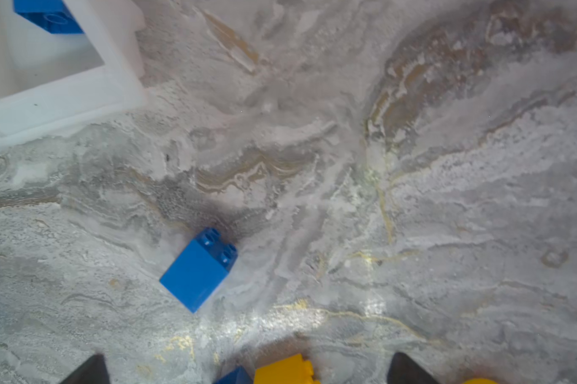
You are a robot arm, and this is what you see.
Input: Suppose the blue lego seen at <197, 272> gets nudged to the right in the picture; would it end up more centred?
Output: yes
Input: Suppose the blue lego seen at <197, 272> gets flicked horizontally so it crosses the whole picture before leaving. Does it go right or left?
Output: right
